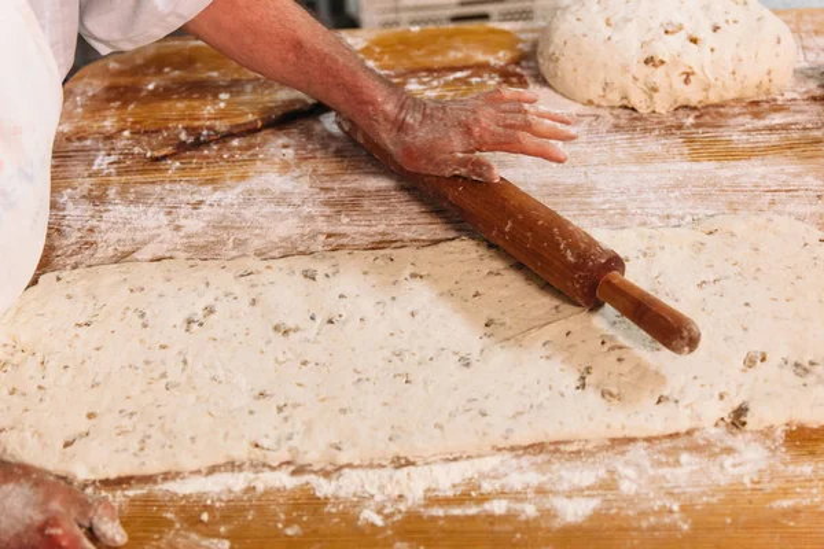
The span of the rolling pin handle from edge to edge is 0.03 meters.
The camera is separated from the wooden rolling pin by 1.06 meters.
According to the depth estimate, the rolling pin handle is 0.99 meters from the camera.
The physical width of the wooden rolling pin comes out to 0.05 meters.
